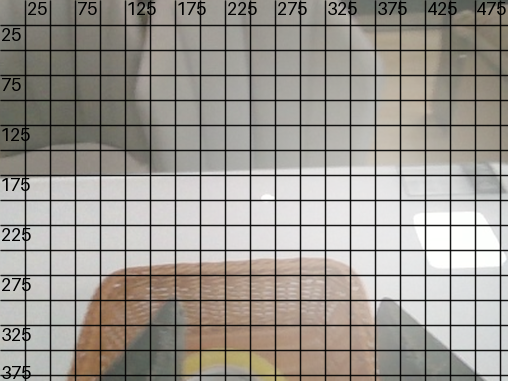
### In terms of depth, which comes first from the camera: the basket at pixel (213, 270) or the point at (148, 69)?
The basket at pixel (213, 270)

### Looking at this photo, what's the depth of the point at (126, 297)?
About 47.2 cm

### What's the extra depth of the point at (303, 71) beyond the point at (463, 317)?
About 49.1 cm

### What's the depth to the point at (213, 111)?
About 103.7 cm

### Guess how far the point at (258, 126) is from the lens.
About 107.0 cm

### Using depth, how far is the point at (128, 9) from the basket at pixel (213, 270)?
About 84.4 cm

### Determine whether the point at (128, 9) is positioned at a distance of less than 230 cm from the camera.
Yes

